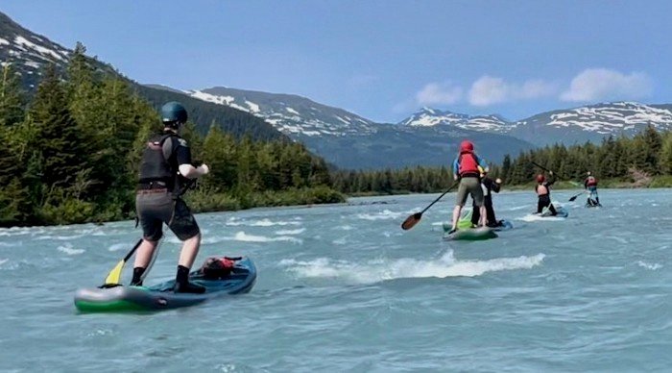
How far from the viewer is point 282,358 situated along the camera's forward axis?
585cm

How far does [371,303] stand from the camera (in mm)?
8258

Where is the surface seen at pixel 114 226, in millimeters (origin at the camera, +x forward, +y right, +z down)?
(33656, -10573, 1904)

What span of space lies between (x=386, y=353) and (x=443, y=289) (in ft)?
10.5

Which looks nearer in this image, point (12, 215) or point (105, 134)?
point (12, 215)

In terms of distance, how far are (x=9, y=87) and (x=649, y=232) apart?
53582 millimetres

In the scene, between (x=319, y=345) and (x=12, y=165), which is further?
(x=12, y=165)

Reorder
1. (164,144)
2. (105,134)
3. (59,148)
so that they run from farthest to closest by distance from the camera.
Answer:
1. (105,134)
2. (59,148)
3. (164,144)

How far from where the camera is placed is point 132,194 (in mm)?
47656

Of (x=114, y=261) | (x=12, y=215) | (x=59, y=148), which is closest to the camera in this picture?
(x=114, y=261)

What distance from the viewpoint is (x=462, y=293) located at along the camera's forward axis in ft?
28.3

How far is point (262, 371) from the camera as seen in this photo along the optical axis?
5.44 m

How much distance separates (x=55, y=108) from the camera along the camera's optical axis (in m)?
46.8

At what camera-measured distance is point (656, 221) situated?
21797 millimetres

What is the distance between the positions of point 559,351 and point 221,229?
23.0 m

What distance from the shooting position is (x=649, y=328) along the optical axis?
638 centimetres

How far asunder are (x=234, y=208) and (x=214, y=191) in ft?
29.2

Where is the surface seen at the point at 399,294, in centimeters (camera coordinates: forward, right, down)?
(873, 79, 134)

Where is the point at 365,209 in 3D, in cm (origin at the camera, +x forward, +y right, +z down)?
(5291, 220, 169)

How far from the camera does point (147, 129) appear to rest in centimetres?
6219

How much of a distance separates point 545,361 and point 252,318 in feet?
11.1

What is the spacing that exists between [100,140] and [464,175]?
130 feet
